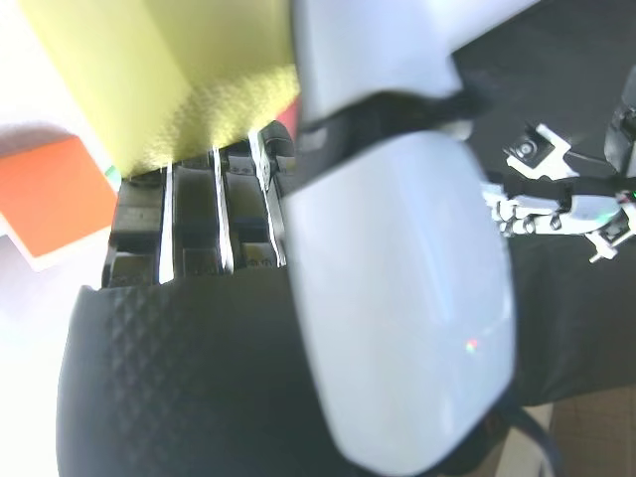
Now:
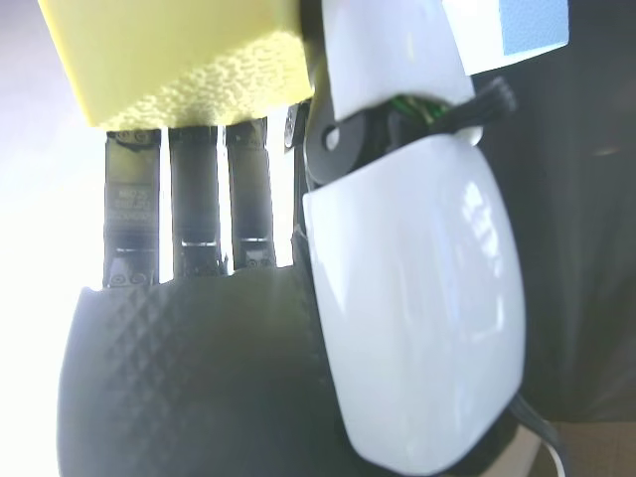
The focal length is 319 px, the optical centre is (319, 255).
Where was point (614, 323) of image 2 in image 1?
[523, 309]
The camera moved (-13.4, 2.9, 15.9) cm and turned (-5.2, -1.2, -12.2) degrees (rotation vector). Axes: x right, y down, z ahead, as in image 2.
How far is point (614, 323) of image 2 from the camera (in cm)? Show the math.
Match in image 1: (523, 309)
Lens distortion: too large to triangulate
Depth by eye ≈ 66.7 cm
